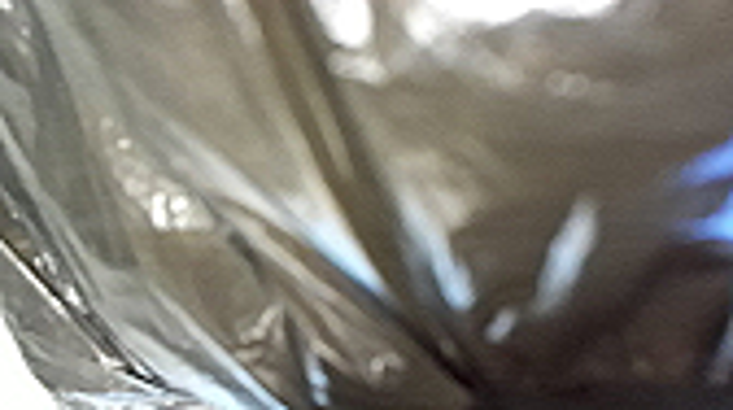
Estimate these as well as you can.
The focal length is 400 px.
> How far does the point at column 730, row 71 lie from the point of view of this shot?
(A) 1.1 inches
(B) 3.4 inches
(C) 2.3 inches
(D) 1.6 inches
B
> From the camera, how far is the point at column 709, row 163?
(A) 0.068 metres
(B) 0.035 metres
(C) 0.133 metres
A
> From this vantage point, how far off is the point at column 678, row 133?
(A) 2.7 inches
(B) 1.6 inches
A
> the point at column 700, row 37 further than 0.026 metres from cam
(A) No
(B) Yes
B
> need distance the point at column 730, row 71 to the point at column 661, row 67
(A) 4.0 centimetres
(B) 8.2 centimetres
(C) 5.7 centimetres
A
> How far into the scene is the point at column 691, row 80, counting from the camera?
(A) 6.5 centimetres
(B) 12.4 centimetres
A
